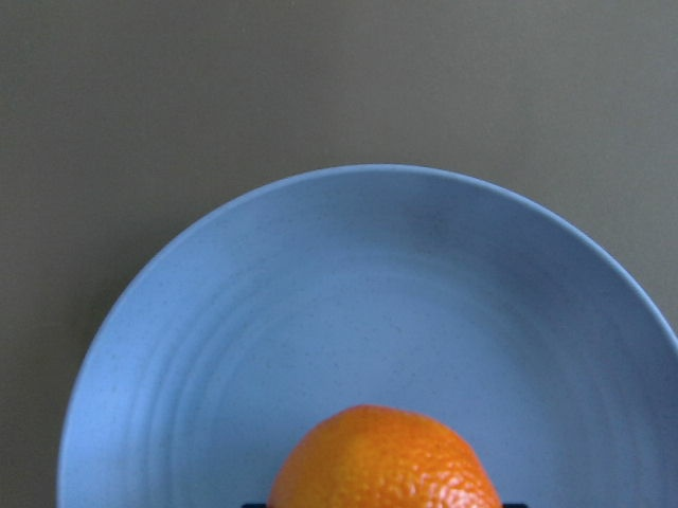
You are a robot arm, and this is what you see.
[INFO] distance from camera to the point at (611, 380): 18.1 centimeters
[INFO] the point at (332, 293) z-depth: 20.0 centimeters
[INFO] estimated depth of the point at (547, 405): 19.0 centimeters
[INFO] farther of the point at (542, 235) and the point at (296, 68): the point at (296, 68)
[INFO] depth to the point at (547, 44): 20.5 centimeters
